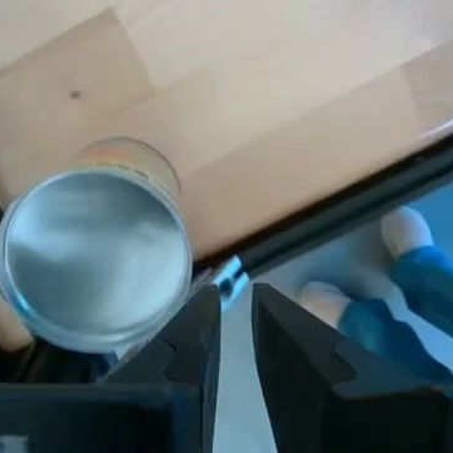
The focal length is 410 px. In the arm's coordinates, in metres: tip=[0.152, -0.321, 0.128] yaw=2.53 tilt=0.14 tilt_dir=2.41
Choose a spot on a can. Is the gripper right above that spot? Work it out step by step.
Can: pixel (95, 257)
Where the gripper would land: (177, 179)
Error right in the image ≈ -0.040 m
Error up in the image ≈ -0.007 m
Image right, in the arm's axes = (cos(yaw), sin(yaw)) = (cos(2.53), sin(2.53)) = (-0.819, 0.574)
Image up, in the arm's axes = (-sin(yaw), cos(yaw)) = (-0.574, -0.819)
Move = error right × image right + error up × image up = -0.040 × (-0.819, 0.574) + (-0.007) × (-0.574, -0.819) = (0.037, -0.017) m
New position = tip + move = (0.152, -0.321) + (0.037, -0.017) = (0.189, -0.338) m
Length of the move = √(0.037² + (-0.017)²) = 0.041 m
Lined up (within 0.02 m)? 0.041 ≥ 0.02, so no
